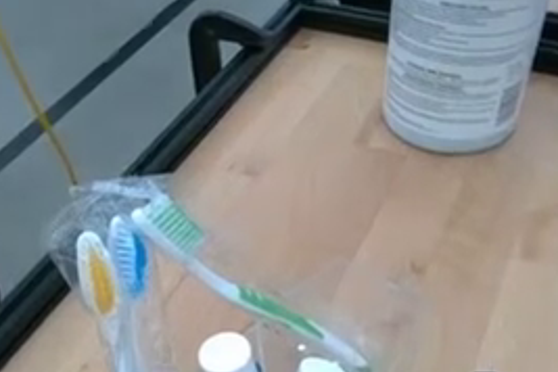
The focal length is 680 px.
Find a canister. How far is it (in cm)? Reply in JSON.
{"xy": [473, 11], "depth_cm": 42.6}
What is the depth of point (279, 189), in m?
0.49
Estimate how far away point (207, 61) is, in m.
0.62
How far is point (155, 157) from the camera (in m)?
0.51
